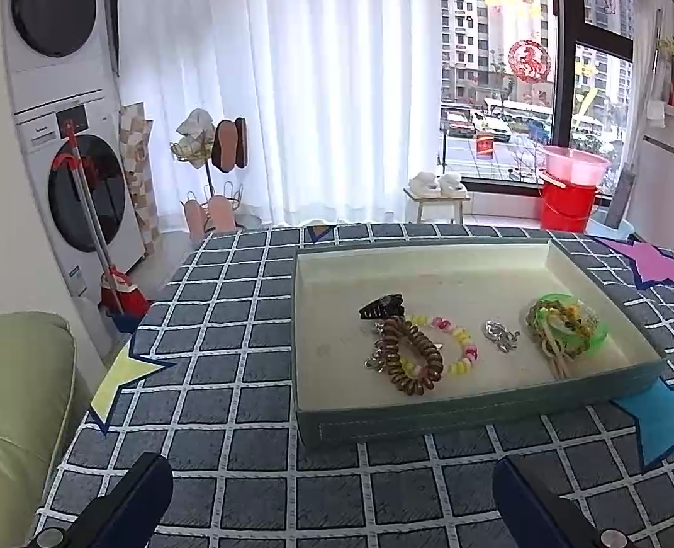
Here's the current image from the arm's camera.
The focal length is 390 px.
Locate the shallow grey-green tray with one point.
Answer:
(322, 349)
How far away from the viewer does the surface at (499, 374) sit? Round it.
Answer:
26 centimetres
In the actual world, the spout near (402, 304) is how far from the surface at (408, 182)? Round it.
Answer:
I can't tell, because I don't see any spout.
